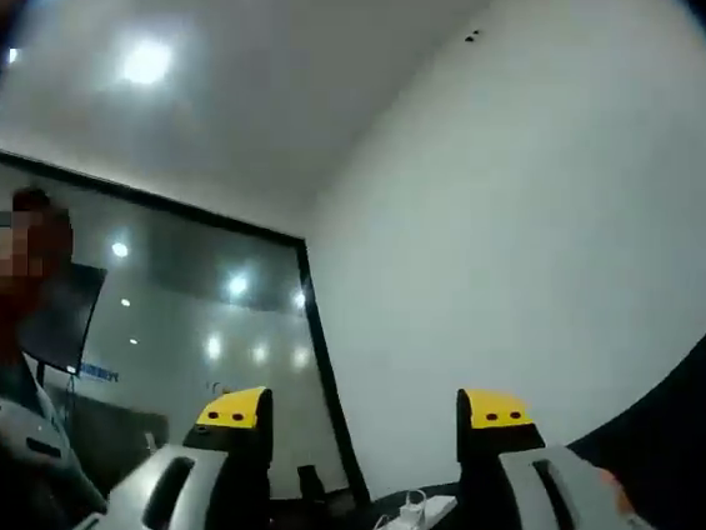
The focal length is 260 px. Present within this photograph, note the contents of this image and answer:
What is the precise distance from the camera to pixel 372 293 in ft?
3.676

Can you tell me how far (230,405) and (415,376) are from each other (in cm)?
87.1

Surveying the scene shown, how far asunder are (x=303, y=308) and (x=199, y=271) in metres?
0.602

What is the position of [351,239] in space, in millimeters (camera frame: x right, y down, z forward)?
(-7, -130, 1333)

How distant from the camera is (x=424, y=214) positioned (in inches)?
39.29

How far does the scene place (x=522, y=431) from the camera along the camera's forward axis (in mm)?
59

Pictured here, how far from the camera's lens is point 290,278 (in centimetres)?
153.4

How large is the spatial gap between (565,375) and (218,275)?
57.67 inches

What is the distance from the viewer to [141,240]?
102.4 centimetres

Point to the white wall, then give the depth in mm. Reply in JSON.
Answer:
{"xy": [571, 220], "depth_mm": 542}

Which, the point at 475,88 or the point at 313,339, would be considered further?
the point at 313,339

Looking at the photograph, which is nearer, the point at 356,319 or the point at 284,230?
the point at 356,319

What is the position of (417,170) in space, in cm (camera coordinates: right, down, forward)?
(27.9, -41.3, 107.6)

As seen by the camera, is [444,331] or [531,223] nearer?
[531,223]

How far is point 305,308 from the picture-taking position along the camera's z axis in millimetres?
1456

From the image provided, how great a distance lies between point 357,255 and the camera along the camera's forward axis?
49.60 inches

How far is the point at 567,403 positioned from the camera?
0.433 metres

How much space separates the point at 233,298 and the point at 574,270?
1371 millimetres

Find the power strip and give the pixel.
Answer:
[426, 514]
